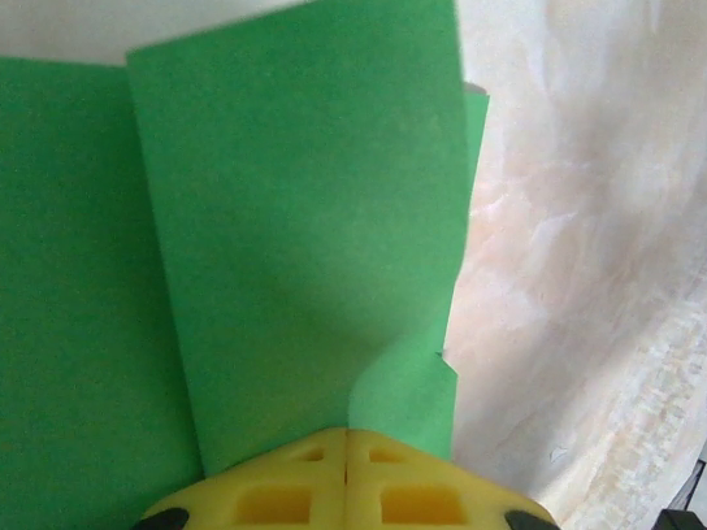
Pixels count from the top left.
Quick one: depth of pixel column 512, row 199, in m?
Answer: 0.109 m
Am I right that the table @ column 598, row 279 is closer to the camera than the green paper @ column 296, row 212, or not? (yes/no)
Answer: no
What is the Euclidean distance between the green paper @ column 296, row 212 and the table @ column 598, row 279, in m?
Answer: 0.127 m
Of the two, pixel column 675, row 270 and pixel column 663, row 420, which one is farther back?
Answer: pixel column 663, row 420
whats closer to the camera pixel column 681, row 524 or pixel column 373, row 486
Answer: pixel column 373, row 486
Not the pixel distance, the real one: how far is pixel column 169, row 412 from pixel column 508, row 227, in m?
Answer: 0.078 m
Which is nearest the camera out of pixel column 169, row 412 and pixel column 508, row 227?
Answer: pixel column 169, row 412
